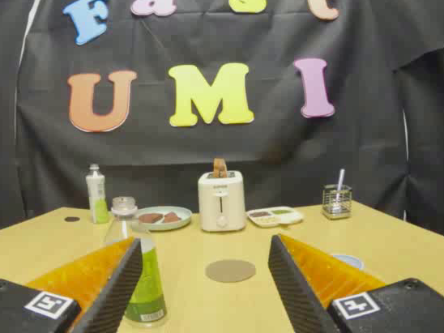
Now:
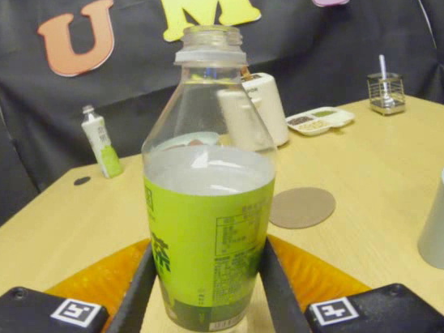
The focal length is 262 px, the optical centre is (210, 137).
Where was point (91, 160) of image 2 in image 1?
[85, 206]
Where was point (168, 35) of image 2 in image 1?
[173, 120]
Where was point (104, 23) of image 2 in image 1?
[124, 93]
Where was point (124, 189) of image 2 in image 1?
[105, 235]
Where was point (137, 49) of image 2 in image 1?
[145, 125]
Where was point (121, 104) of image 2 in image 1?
[120, 168]
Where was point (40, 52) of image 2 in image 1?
[65, 100]
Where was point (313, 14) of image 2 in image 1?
[299, 123]
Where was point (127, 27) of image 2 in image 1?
[142, 104]
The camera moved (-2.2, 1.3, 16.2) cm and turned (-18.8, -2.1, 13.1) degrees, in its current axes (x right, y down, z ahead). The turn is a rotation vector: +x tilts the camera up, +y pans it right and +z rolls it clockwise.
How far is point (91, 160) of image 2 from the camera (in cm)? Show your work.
Same point in image 1: (85, 206)
Lens distortion: too large to triangulate
Depth by eye ≈ 86.5 cm
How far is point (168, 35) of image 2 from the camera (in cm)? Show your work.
Same point in image 1: (173, 120)
Lens distortion: too large to triangulate
Depth by eye ≈ 79.8 cm
